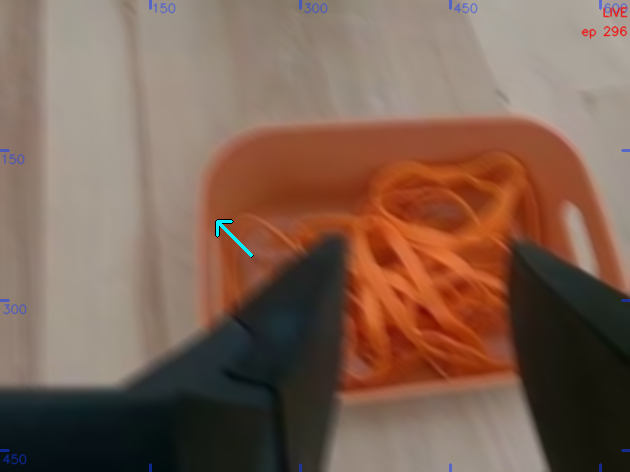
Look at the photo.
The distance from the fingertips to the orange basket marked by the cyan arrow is 14.9 cm.
